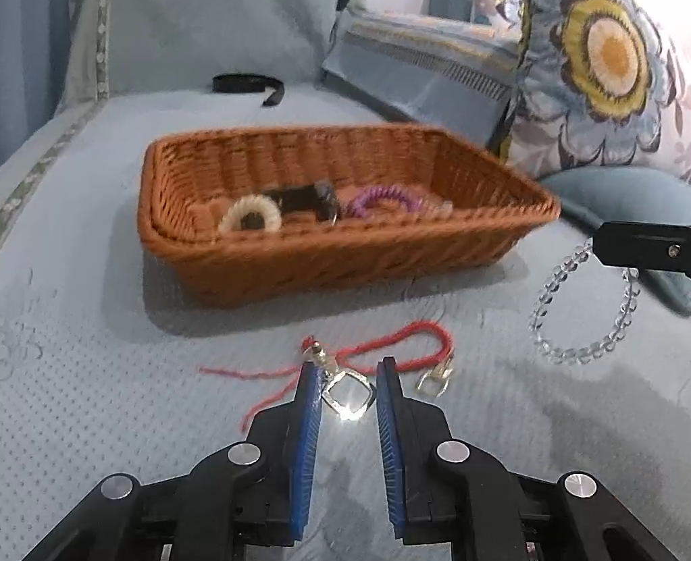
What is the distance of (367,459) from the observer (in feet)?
0.567

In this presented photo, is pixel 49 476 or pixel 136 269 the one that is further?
pixel 136 269

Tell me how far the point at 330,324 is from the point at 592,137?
0.443m

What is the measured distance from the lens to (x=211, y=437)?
0.567ft

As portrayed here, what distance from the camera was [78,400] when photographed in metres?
0.175

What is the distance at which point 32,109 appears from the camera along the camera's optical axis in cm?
72.1

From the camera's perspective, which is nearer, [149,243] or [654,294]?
[149,243]

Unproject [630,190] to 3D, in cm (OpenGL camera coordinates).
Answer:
(34.7, 10.8, -41.2)

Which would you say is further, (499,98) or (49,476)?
(499,98)

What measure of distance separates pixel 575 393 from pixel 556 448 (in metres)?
0.046

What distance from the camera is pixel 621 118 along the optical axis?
1.440ft

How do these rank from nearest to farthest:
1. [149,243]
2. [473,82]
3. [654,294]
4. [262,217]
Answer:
[149,243]
[262,217]
[654,294]
[473,82]

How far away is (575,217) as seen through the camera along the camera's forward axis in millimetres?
463

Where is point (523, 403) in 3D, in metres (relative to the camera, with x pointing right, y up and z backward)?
(0.096, -0.067, -0.205)

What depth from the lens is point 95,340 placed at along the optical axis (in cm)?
20.9

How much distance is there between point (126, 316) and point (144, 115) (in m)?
0.599

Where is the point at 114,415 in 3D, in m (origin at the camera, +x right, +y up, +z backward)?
(-0.112, -0.066, -0.172)

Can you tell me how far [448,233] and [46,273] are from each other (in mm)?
285

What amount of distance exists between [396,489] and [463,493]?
0.013 metres

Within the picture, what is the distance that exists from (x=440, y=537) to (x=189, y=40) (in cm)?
118.2

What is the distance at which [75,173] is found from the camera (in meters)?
0.411

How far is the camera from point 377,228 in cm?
22.2

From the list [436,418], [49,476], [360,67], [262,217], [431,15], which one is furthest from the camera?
[431,15]
